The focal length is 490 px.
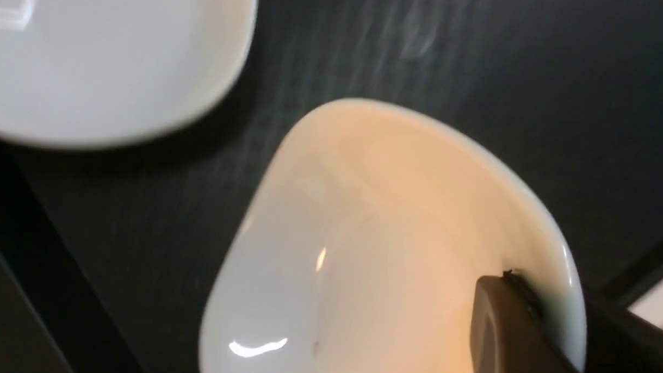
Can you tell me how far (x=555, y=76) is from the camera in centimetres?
24.7

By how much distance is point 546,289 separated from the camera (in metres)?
0.10

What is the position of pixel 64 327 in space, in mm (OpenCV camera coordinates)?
(-109, 57, 202)

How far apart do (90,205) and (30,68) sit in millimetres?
65

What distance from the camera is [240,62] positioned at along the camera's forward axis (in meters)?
0.21

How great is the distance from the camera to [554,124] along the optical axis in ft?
0.80

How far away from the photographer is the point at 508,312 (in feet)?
0.32

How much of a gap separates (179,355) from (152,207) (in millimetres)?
69

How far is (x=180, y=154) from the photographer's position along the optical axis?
0.23 m

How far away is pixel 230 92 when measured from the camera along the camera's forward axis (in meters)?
0.24

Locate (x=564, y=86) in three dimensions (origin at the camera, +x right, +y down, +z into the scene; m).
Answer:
(0.117, -0.050, 0.247)

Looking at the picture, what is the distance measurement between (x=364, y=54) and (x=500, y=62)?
6.9 cm

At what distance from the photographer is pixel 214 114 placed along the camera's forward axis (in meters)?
0.24

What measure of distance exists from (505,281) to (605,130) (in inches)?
6.95

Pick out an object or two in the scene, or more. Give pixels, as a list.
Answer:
- small white plate (369, 244)
